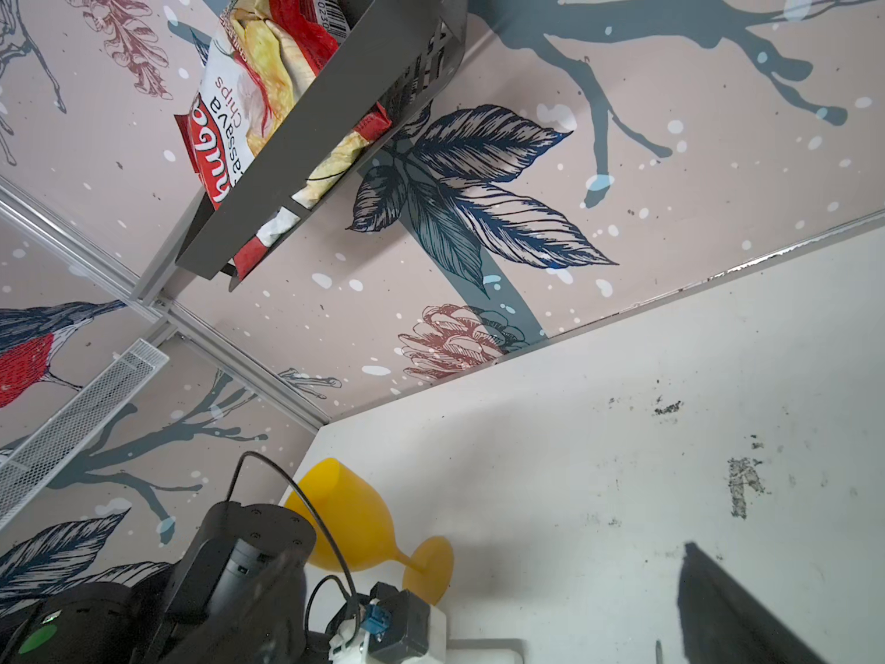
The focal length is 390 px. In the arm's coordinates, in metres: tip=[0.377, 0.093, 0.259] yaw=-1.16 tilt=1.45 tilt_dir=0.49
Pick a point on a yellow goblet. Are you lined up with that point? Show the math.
Yellow goblet: at (349, 503)
Spot straight below the gripper: below the picture
Offset right in the picture ≈ -0.223 m
Offset up in the picture ≈ 0.162 m
Picture right, in the arm's axes = (cos(yaw), sin(yaw)) = (cos(-1.16), sin(-1.16)) = (0.399, -0.917)
Picture up, in the arm's axes = (-sin(yaw), cos(yaw)) = (0.917, 0.399)
Move = offset right × picture right + offset up × picture up = -0.223 × (0.399, -0.917) + 0.162 × (0.917, 0.399) = (0.060, 0.269) m
Target = tip + move = (0.377, 0.093) + (0.060, 0.269) = (0.437, 0.362) m
Length of the move = √(0.060² + 0.269²) = 0.276 m
Lined up (within 0.02 m)? 0.276 ≥ 0.02, so no
